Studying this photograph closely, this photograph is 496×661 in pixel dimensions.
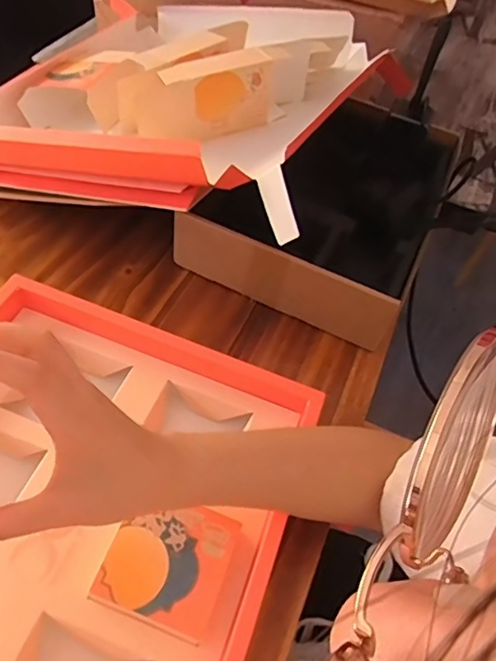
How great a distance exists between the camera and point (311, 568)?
17.58 inches

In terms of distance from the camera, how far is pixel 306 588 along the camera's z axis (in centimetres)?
44.0

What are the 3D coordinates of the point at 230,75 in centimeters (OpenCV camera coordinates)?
(-1.8, -25.6, 52.6)

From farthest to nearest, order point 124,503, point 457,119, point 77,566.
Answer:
point 457,119
point 77,566
point 124,503

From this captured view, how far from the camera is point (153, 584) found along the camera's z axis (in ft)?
1.208

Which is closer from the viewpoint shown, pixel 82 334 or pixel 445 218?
pixel 82 334

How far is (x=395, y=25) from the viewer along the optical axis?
79.8cm

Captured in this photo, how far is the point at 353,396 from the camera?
555 mm

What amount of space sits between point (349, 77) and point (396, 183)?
175mm

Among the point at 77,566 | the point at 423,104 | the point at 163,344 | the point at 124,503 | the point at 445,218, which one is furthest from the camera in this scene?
the point at 445,218

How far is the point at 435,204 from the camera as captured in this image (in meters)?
0.615

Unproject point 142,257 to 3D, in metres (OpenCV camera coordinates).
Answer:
(-0.124, -0.086, 0.621)

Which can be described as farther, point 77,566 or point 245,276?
point 245,276

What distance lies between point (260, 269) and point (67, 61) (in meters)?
0.404

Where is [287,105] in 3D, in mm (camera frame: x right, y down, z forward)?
(49, -277, 645)

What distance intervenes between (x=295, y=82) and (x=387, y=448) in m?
0.436

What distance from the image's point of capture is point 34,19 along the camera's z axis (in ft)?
5.247

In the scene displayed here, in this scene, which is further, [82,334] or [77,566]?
[82,334]

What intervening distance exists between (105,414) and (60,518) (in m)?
0.058

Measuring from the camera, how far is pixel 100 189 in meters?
0.559

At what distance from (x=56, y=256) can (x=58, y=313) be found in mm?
130

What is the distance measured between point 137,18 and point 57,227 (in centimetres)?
42.5

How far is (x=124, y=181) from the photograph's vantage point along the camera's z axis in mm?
530
